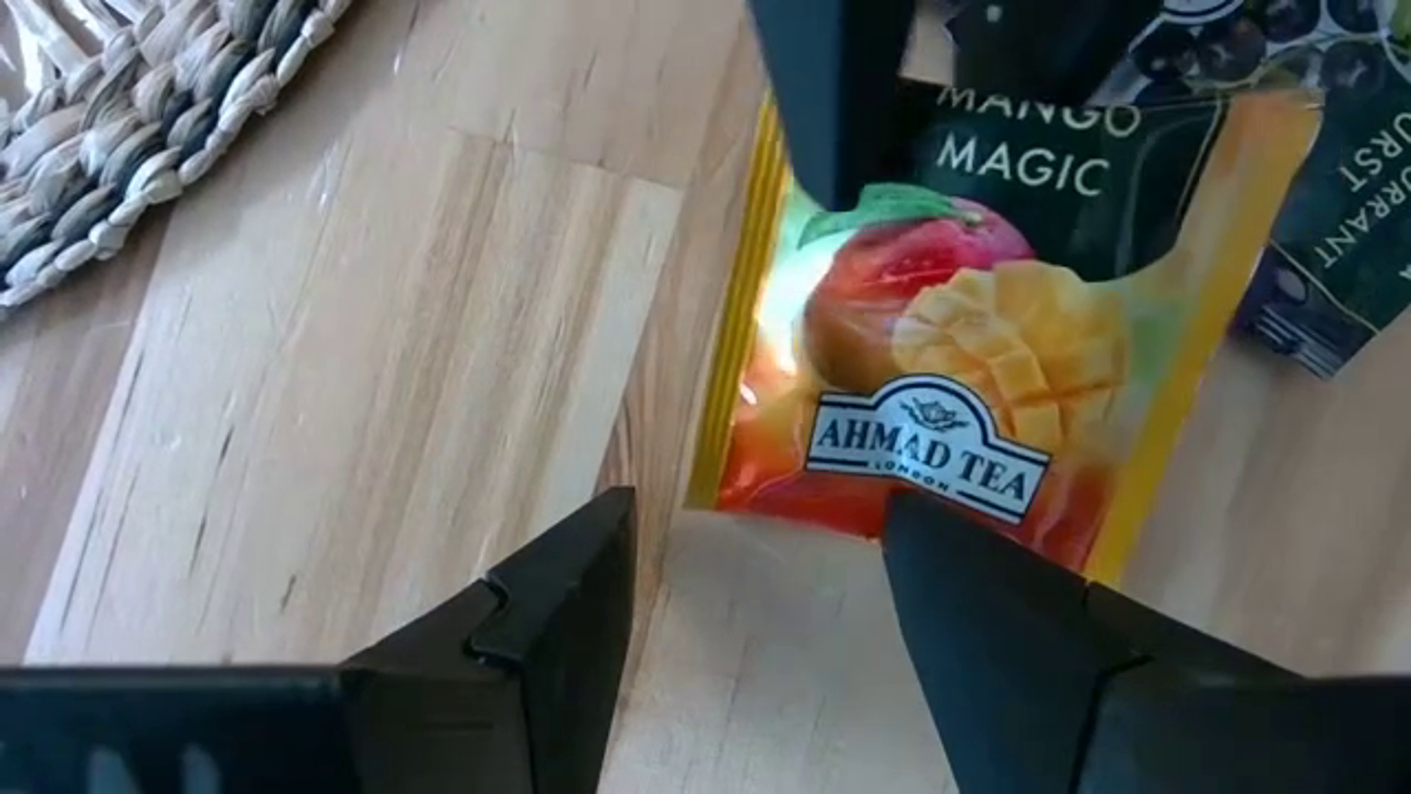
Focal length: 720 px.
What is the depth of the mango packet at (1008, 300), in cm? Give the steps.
True span ≈ 5.9 cm
Edges: (740, 250), (1217, 340)
Span in the image = √((1217 - 740)² + (340 - 250)²) = 485 px
Depth = focal length × true span / span in the image = 720 × 5.9 / 485 = 8.8 cm
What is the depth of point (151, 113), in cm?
11.5
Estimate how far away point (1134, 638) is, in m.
0.064
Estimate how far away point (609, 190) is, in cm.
11.1
